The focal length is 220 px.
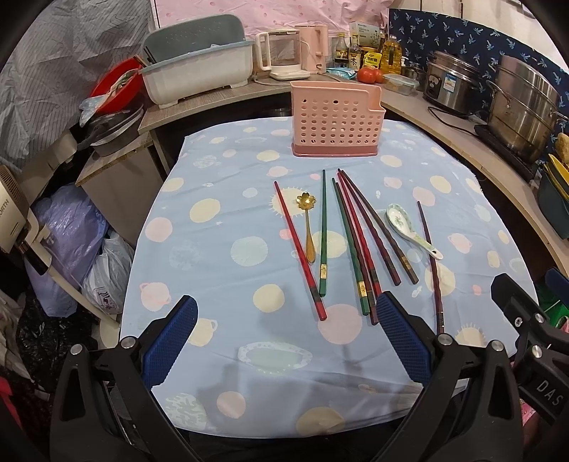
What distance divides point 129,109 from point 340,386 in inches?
38.29

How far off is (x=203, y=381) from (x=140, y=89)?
95.1cm

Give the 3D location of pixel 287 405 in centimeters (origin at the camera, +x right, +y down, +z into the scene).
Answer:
(0.2, 16.8, 16.1)

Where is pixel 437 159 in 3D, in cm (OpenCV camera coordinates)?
(37.8, -17.7, 42.7)

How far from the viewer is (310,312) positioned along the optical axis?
225 mm

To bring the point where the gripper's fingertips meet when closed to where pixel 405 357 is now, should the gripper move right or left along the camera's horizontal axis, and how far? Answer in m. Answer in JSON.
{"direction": "right", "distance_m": 0.052}

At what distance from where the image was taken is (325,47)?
0.661 m

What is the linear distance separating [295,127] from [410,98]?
2.280ft

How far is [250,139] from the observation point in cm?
48.6

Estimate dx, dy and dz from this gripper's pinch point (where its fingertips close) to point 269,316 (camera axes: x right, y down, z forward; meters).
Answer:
(-0.017, 0.058, 0.094)

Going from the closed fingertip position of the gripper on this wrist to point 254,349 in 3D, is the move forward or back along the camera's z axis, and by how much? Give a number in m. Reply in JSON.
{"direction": "forward", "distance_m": 0.070}

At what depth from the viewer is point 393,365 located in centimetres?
17.6

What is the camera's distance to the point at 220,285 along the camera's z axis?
0.821 feet

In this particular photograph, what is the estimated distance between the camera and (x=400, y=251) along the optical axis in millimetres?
263

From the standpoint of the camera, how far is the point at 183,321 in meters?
0.090

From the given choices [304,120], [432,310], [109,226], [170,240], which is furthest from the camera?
[109,226]

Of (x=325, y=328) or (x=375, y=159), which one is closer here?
(x=325, y=328)

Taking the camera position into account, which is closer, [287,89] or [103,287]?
[287,89]

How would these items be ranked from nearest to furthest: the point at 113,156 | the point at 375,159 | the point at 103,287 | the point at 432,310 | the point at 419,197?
the point at 432,310
the point at 419,197
the point at 375,159
the point at 113,156
the point at 103,287

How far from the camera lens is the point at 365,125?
37.5cm

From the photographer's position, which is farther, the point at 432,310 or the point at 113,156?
the point at 113,156

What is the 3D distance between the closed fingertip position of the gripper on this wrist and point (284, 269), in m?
0.132

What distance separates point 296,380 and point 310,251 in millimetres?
155

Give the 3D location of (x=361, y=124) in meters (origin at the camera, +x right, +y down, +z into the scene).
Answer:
(0.149, -0.208, 0.374)

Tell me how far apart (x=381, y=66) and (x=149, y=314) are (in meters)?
1.280

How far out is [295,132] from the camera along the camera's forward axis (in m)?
0.395

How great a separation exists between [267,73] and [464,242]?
34.29 inches
